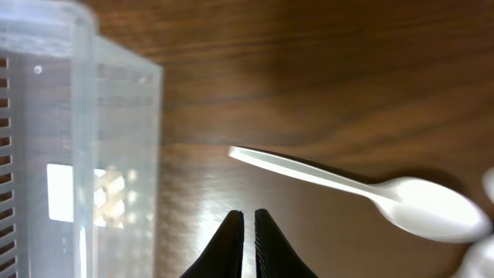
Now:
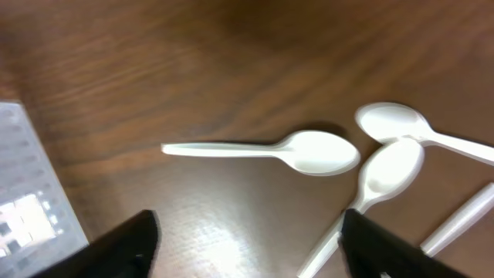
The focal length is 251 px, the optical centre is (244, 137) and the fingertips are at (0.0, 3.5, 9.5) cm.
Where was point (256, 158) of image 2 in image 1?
[345, 192]
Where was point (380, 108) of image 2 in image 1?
out of view
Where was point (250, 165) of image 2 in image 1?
[335, 198]
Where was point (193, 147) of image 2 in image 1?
[266, 160]
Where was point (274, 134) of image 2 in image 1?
[375, 171]
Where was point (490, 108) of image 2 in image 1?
out of view
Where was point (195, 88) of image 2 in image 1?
[294, 87]
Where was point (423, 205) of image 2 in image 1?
out of view
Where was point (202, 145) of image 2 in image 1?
[279, 159]
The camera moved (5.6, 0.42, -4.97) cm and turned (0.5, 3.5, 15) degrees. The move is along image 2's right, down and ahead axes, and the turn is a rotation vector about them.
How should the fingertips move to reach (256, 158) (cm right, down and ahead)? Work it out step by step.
In image 1: (345, 192)
Lens distortion: small
With the camera's turn undone = (345, 192) rotated by (-0.5, -3.5, -15) degrees = (339, 167)
Parallax in x = 339 - 256 = 83 px
Pixels from centre = 339 - 244 = 95 px
Depth = (focal length * move right - pixels from centre * move ahead) / parallax = (251 * 5.6 - 95 * (-4.97)) / 83 = (1405.6 - (-472.15)) / 83 = 1877.75 / 83 = 22.6 cm
Right of the camera = (x - centre x) * depth / focal length = (256 - 244) * 22.6 / 251 = 1.1 cm
Down from the camera = (y - centre y) * depth / focal length = (158 - 137) * 22.6 / 251 = 1.9 cm
From the fingertips = (right, down, depth) - fingertips = (1.1, 1.9, 22.6) - (0.0, 3.5, 9.5) = (1.1, -1.6, 13.1) cm
If I closed now, would that point be between the fingertips? no
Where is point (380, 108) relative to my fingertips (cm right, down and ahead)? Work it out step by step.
In image 1: out of view, so can't triangulate
Estimated depth ~ 22.3 cm
Right of the camera = (x - centre x) * depth / focal length = (380 - 244) * 22.3 / 251 = 12.1 cm
Down from the camera = (y - centre y) * depth / focal length = (108 - 137) * 22.3 / 251 = -2.6 cm
From the fingertips = (right, down, depth) - fingertips = (12.1, -2.6, 22.3) - (0.0, 3.5, 9.5) = (12.1, -6.1, 12.8) cm
If I closed now, would that point be between the fingertips? no
